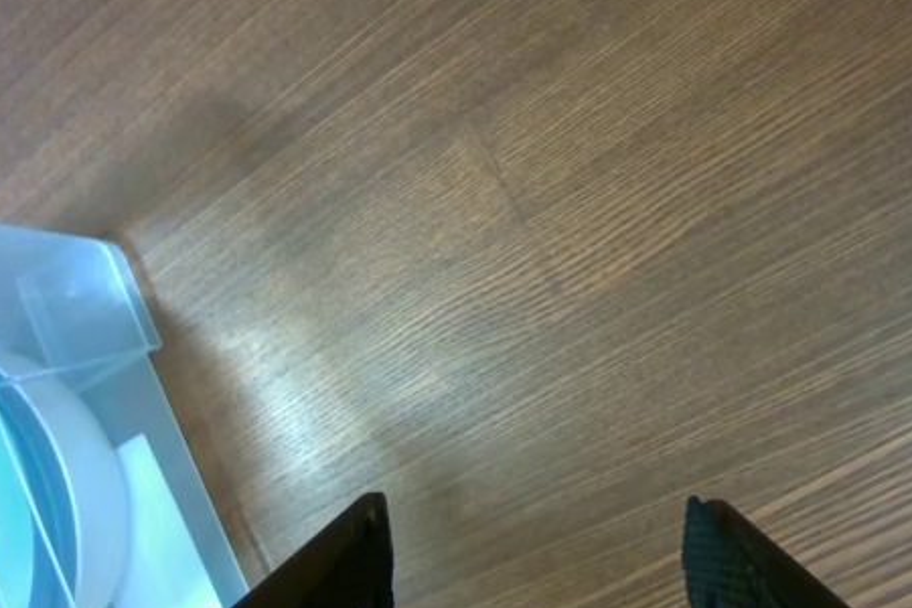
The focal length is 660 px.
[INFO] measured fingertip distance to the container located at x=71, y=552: 31.5 cm
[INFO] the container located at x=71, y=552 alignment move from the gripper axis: left: 22.3 cm, down: 16.6 cm
